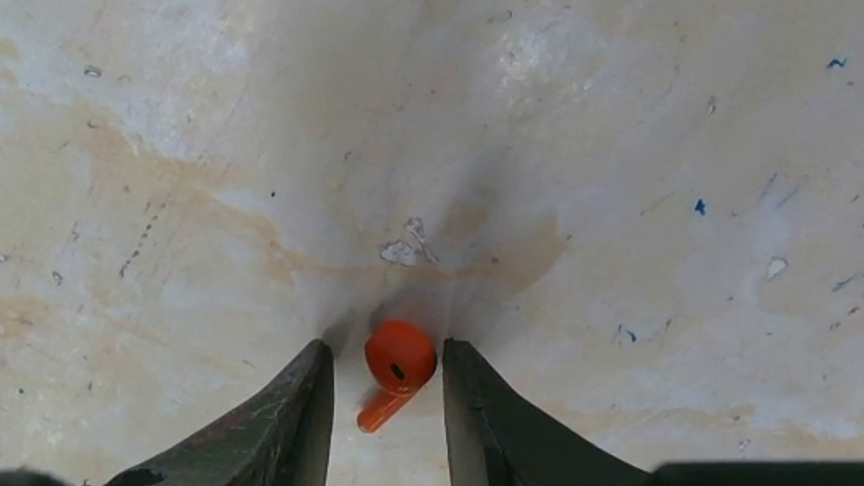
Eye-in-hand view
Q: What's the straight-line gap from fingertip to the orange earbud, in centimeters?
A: 0.4
